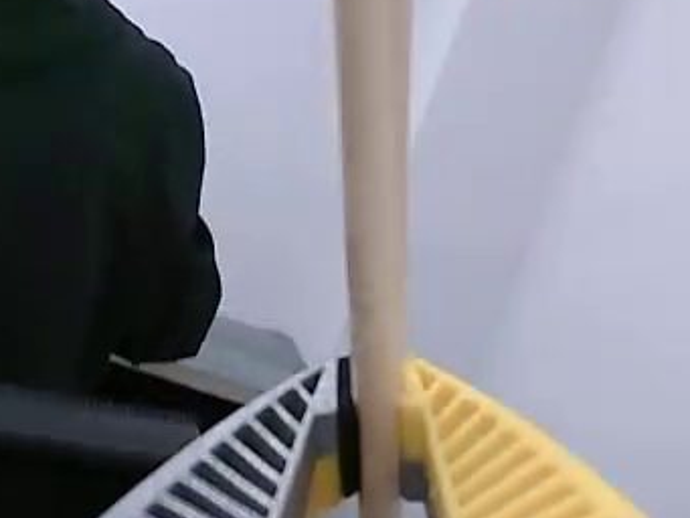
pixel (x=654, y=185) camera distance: 122.4 centimeters
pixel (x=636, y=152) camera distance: 128.4 centimeters
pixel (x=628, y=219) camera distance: 125.3 centimeters
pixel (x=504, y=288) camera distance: 149.8 centimeters
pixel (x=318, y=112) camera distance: 160.0 centimeters
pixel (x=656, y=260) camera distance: 117.3 centimeters
